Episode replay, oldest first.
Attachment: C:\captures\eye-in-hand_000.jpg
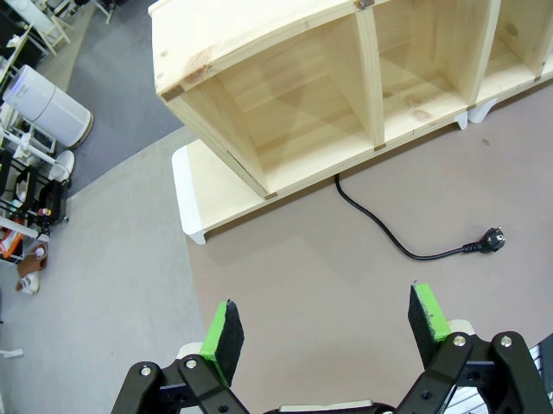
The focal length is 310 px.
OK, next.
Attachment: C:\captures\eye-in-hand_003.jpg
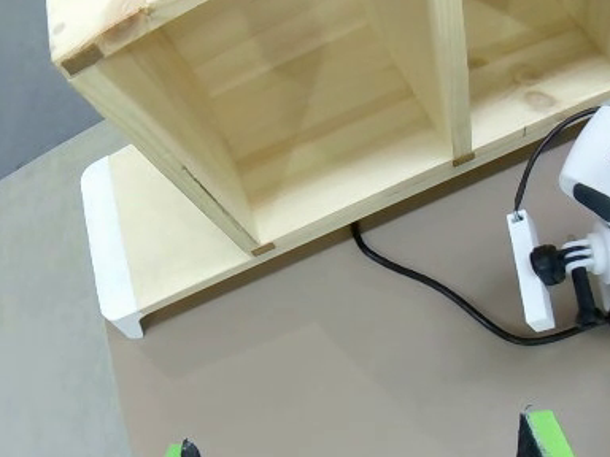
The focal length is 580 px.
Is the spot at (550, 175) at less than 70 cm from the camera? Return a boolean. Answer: true
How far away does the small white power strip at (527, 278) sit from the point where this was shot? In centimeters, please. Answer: About 34.2 cm.
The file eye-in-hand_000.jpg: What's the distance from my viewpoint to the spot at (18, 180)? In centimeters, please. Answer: I'd say 172.3 cm.
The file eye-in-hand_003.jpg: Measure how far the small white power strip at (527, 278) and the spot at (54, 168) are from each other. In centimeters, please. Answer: About 178.0 cm apart.
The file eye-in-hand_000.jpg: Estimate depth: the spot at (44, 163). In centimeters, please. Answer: The depth is 219.5 cm.
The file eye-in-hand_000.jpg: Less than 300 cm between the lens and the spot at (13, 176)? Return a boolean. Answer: true
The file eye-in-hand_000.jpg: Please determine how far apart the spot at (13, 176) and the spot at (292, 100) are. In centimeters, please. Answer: I get 246.4 cm.
